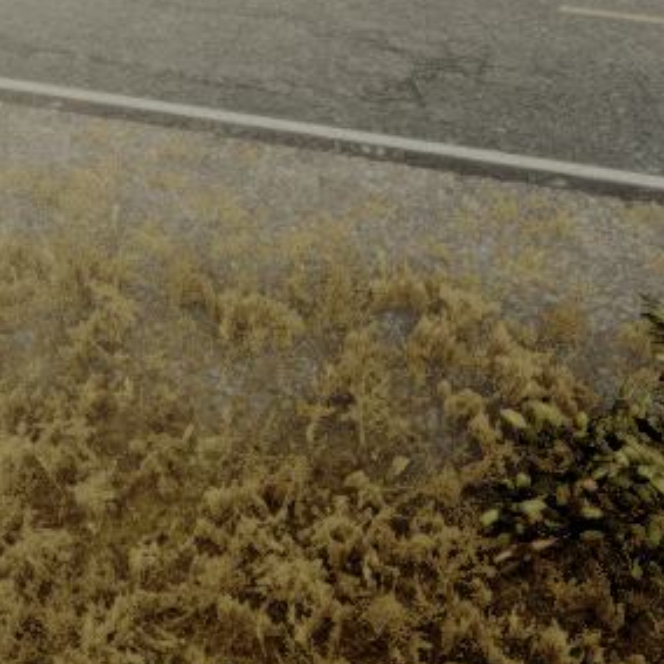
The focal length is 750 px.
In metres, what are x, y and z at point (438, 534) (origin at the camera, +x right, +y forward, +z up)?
(0.66, 5.26, -1.27)

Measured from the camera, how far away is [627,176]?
8165 millimetres

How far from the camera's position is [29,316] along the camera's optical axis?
6489 mm

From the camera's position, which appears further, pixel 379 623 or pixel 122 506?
pixel 122 506

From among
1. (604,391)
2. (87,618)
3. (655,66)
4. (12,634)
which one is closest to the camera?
(87,618)

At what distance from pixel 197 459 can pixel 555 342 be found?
3.21 metres

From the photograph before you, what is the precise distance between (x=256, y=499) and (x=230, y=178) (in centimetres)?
373

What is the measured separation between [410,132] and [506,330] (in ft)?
10.0

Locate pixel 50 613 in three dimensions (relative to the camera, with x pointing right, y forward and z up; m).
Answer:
(-1.64, 4.48, -1.59)

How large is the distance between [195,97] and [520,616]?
6240mm

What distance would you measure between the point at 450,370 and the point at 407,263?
1.26 meters

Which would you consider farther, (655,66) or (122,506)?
(655,66)

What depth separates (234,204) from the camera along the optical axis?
7.63 meters

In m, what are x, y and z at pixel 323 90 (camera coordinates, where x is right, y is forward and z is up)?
(-0.10, 8.77, 2.95)

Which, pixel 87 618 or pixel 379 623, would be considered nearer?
pixel 87 618

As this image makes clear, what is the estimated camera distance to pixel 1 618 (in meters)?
5.10

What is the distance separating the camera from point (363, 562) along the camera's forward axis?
18.5 feet

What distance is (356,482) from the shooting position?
5.81 metres

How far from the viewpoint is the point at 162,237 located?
7.16 metres

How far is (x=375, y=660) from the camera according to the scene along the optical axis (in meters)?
5.25

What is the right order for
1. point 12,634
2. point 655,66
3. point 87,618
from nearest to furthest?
1. point 87,618
2. point 12,634
3. point 655,66

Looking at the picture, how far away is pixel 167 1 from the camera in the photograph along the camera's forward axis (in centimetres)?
988

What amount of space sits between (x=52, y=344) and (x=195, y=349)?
4.05 ft
